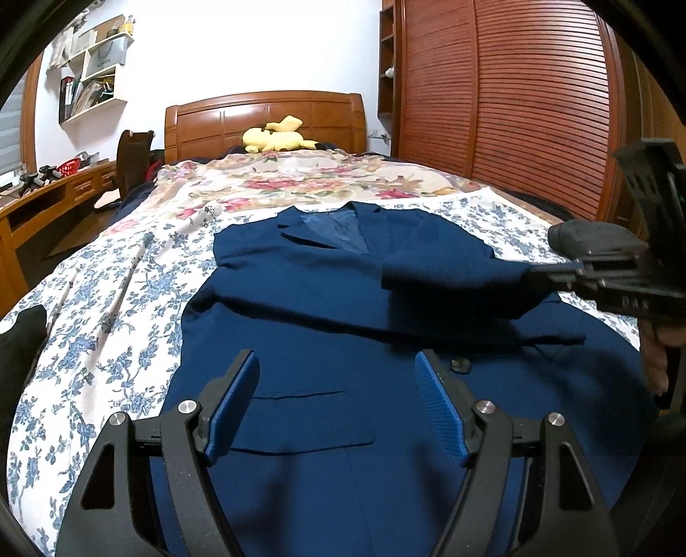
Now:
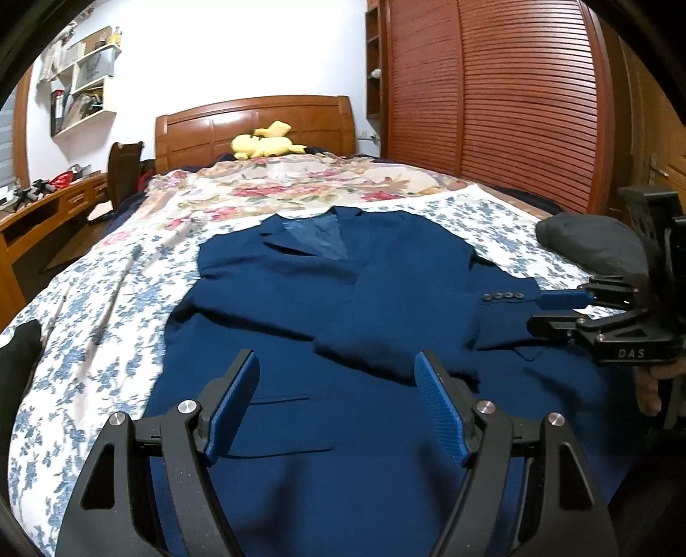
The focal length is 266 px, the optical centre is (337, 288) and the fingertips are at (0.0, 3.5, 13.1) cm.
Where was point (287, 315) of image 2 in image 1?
[313, 307]
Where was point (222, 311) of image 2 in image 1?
[244, 301]
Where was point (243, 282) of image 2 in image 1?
[263, 272]
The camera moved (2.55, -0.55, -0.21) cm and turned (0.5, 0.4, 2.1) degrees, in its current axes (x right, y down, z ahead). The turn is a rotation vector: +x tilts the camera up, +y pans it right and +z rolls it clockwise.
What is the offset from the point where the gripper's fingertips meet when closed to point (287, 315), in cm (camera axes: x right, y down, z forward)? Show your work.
In image 1: (313, 307)
Lens distortion: small
With the camera's turn undone = (313, 307) rotated by (-0.5, -0.4, -2.1) degrees = (312, 310)
Parallax in x = 312 - 287 = 25 px
Pixels from centre = 312 - 337 = -25 px
Depth = (focal length * move right - pixels from centre * move ahead) / parallax = (266 * 2.55 - (-25) * (-0.21)) / 25 = (678.3 - 5.25) / 25 = 673.05 / 25 = 26.9 cm
Right of the camera = (x - centre x) * depth / focal length = (287 - 337) * 26.9 / 266 = -5.1 cm
Down from the camera = (y - centre y) * depth / focal length = (315 - 288) * 26.9 / 266 = 2.7 cm
Offset = (right, down, depth) - fingertips = (-5.1, 2.7, 26.9) - (0.0, 3.5, 13.1) = (-5.1, -0.8, 13.8) cm
If I closed now, would that point be between the fingertips? no
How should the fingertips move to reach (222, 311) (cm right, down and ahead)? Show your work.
In image 1: (244, 301)
Lens distortion: too large to triangulate
Depth by eye ≈ 26.0 cm
Right of the camera ≈ -12.1 cm
Down from the camera ≈ 2.4 cm
Offset = (right, down, depth) - fingertips = (-12.1, 2.4, 26.0) - (0.0, 3.5, 13.1) = (-12.1, -1.1, 12.9) cm
If I closed now, would that point be between the fingertips? no
